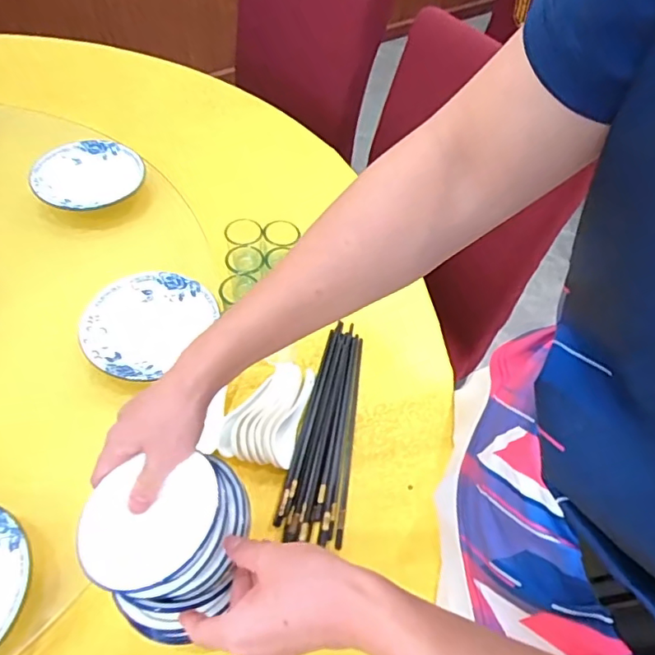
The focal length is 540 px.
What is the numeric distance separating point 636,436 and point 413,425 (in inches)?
14.79

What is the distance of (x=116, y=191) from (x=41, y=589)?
535 mm

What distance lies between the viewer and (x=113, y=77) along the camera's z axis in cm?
100.5

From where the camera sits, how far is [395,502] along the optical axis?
23.16 inches

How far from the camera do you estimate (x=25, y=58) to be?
40.35 inches

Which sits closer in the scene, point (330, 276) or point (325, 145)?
point (330, 276)

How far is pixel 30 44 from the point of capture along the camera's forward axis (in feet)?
3.44

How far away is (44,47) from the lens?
1049mm

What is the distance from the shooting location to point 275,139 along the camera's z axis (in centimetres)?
102.4

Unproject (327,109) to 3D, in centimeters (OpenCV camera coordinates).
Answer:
(-0.1, -57.4, 141.4)

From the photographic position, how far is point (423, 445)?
630 mm

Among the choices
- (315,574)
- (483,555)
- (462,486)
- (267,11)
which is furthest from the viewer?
(267,11)

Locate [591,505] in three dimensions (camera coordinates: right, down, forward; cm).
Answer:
(13.8, 9.3, 28.0)

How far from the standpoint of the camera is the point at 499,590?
38.8cm

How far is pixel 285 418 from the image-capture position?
0.61 metres

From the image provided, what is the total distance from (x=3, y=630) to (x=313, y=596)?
0.31 metres

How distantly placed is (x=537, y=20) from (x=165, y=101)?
2.886 feet

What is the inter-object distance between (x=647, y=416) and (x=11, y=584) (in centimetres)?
52.2

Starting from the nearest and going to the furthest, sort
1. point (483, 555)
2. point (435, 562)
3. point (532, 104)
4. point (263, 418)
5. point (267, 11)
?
1. point (532, 104)
2. point (483, 555)
3. point (435, 562)
4. point (263, 418)
5. point (267, 11)

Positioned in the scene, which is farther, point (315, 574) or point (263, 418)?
point (263, 418)

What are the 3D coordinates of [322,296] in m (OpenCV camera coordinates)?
(-0.003, -0.022, 0.378)

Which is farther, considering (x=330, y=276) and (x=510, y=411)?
(x=510, y=411)

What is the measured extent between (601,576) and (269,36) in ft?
4.23
